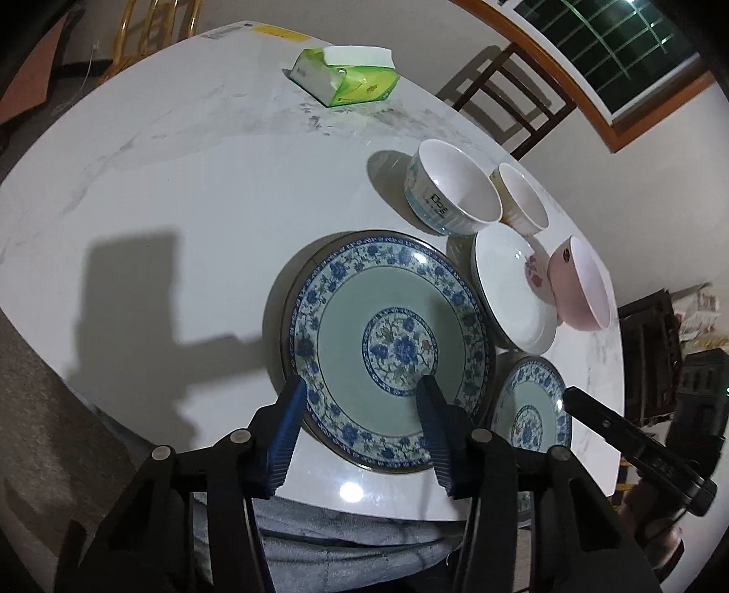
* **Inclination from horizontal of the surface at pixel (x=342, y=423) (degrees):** 27°
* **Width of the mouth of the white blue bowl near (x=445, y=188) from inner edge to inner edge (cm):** 10.9 cm
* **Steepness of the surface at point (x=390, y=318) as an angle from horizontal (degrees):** 0°
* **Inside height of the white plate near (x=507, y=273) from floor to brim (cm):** 2.9 cm
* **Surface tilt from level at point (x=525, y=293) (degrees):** 13°
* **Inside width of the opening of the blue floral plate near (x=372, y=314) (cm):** 17.9 cm
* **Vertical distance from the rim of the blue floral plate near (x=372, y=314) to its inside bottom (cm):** 1.6 cm
